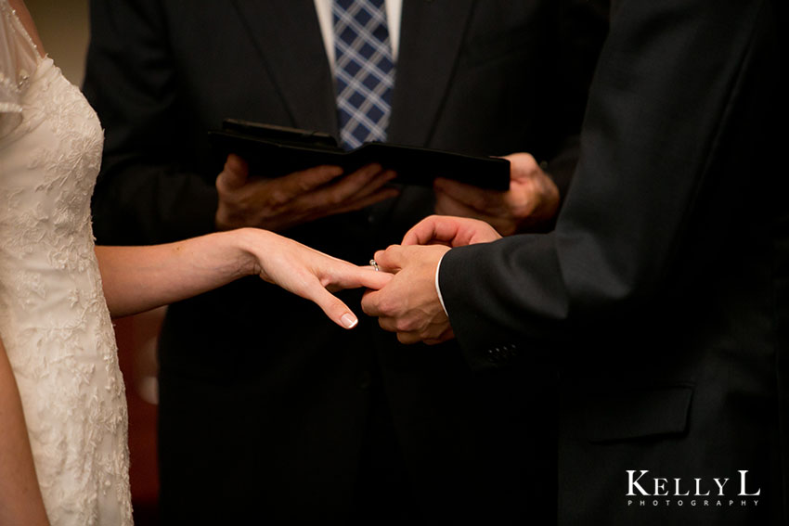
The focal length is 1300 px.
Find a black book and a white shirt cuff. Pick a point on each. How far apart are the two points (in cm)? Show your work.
Black book: at (326, 152), depth ≈ 128.2 cm
White shirt cuff: at (437, 288), depth ≈ 126.1 cm
Difference in the image plane ≈ 17.3 cm
Depth difference = 128.2 − 126.1 = 2.1 cm
Straight-line distance = √(difference in the image plane² + depth difference²) = √(17.3² + 2.1²) = 17.4 cm
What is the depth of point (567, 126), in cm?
152.3
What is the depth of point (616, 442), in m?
1.21
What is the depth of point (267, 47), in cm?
143.3
